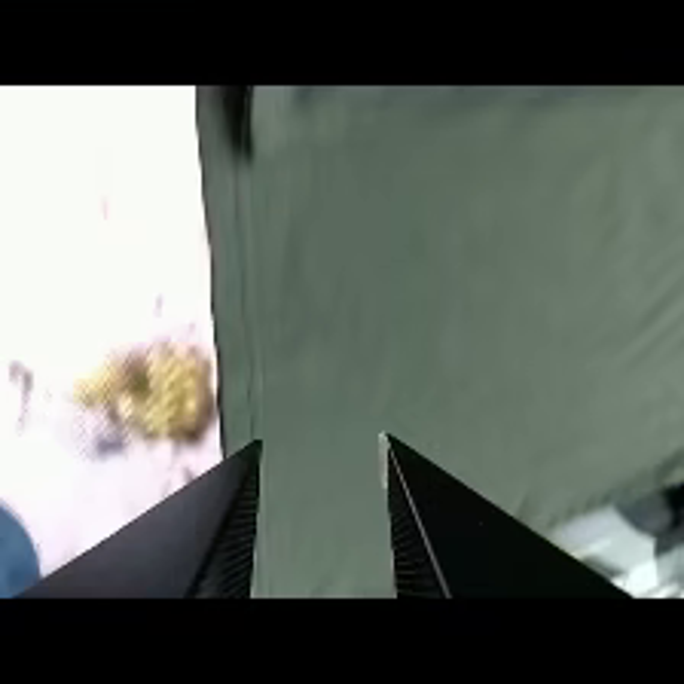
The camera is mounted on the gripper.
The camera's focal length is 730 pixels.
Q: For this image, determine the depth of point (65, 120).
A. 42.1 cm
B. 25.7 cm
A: B.
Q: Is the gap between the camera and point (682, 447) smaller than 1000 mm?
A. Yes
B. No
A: A.
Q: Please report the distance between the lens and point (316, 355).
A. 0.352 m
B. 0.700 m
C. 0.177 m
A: A.
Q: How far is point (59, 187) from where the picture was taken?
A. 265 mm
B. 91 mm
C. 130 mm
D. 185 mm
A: A.
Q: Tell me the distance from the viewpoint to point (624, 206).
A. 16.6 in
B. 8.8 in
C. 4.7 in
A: A.
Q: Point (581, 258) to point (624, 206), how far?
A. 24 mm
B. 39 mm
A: B.
